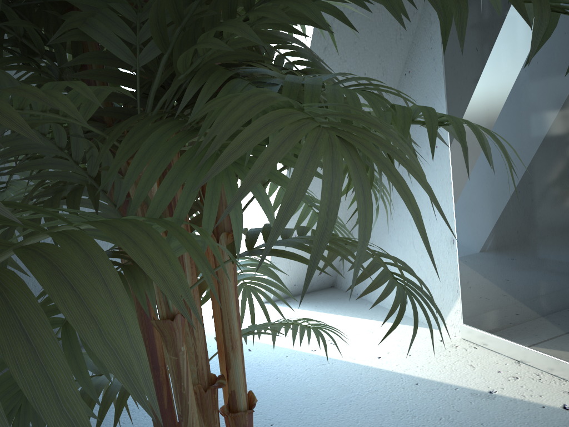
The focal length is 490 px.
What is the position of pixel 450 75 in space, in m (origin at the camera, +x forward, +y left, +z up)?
(1.74, -0.59, 0.49)

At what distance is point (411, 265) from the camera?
212 cm

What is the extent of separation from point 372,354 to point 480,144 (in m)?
1.59

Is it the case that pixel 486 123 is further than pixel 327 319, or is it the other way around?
pixel 327 319

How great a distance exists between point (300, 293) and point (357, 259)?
8.34 ft

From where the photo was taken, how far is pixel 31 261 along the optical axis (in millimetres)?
209

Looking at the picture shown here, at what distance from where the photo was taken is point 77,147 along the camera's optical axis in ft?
1.47

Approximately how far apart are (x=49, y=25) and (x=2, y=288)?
1.35ft

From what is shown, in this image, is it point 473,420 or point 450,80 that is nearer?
point 473,420

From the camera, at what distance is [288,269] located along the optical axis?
2541mm

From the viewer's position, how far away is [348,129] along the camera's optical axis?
0.24 m

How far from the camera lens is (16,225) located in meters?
0.25

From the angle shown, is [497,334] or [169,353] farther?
[497,334]

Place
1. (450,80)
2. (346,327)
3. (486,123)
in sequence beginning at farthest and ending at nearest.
(346,327)
(450,80)
(486,123)

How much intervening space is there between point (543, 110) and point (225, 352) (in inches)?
50.2

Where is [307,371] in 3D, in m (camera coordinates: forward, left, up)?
(1.76, -0.08, -0.56)

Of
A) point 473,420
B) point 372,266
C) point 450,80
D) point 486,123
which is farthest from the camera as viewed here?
point 450,80

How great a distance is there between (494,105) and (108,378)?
152 centimetres

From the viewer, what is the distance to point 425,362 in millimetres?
1721

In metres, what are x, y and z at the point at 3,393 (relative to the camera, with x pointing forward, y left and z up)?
(0.39, 0.22, -0.14)

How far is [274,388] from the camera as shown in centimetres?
165

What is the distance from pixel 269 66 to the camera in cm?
58

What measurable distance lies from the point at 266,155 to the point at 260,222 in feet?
7.47
